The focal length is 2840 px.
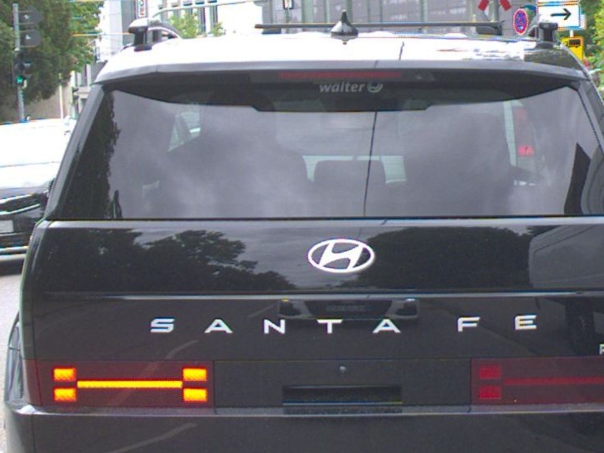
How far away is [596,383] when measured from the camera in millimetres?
7084

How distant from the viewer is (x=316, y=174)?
29.6 feet

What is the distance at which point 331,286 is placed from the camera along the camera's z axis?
7.00 metres

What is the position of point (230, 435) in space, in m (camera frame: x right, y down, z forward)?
(-0.18, 0.51, 7.08)

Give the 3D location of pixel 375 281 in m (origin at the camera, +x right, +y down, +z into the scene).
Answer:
(0.18, 0.13, 6.86)

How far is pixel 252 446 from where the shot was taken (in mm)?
7072

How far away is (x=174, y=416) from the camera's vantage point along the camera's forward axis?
7.14 m

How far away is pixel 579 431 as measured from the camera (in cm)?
705

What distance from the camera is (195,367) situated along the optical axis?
7197 millimetres

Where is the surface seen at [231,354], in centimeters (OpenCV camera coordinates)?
(-18, 32, 711)

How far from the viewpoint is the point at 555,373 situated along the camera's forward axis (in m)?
7.06

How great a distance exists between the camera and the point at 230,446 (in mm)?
7019
